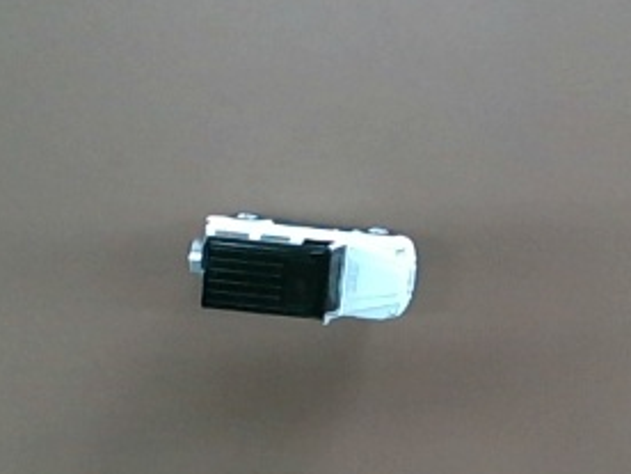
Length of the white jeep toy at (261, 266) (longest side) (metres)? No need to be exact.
Best guess, 0.13 metres.
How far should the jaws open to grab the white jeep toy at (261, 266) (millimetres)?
Best guess: 51 millimetres.
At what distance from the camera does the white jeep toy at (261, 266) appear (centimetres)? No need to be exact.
Approximately 50 centimetres.
